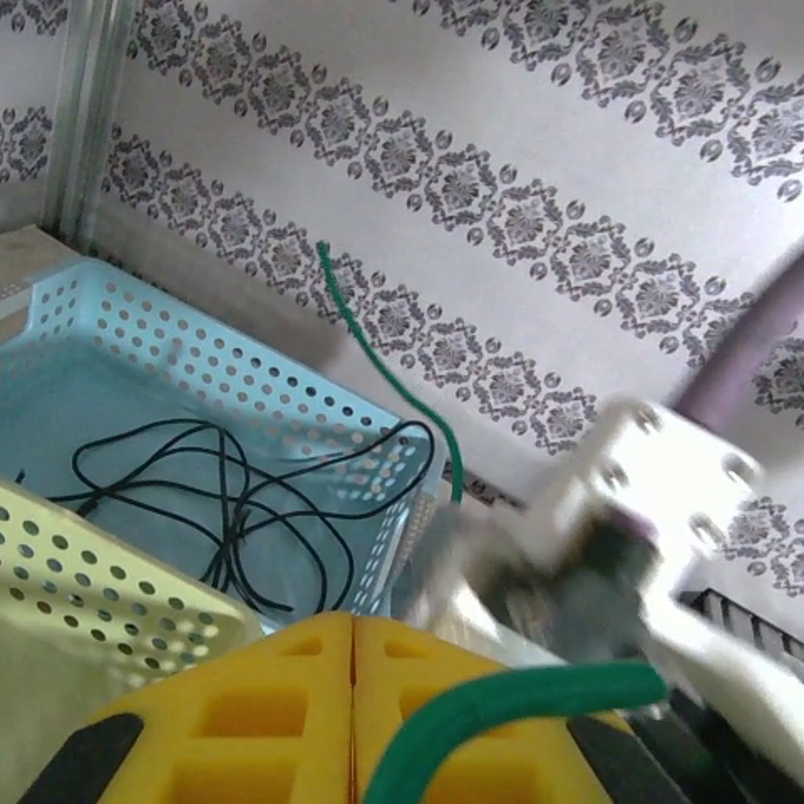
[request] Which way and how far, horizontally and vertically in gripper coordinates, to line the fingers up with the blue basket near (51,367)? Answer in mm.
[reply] left by 217 mm, down by 109 mm
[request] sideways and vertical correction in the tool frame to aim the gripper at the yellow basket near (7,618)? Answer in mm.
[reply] left by 172 mm, down by 167 mm
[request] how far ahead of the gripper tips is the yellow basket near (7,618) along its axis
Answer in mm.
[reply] about 177 mm
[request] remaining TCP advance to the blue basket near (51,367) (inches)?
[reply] about 14.4 in
